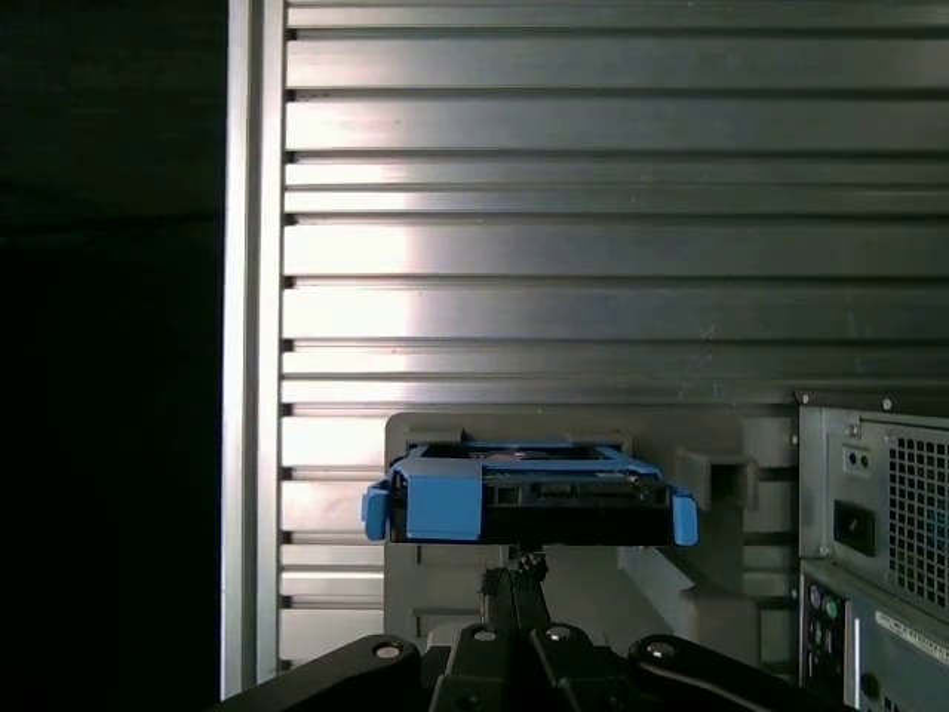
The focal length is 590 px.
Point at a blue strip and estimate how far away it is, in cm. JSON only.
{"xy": [684, 505], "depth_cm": 19.9}
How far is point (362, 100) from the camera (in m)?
0.368
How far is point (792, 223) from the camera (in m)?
0.363
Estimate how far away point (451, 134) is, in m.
0.367
